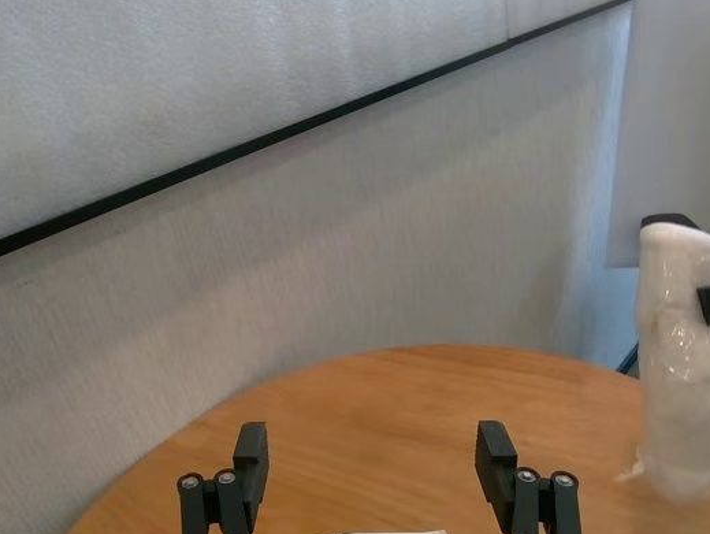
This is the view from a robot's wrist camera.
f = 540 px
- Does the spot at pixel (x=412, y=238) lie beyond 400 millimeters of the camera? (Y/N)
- Y
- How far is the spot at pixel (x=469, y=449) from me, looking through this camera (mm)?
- approximately 446 millimeters
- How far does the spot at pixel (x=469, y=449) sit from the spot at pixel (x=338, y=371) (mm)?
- approximately 173 millimeters
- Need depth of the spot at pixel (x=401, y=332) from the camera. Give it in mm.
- approximately 769 millimeters
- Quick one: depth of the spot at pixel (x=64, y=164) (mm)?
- approximately 393 millimeters
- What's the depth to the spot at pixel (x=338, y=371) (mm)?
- approximately 570 millimeters
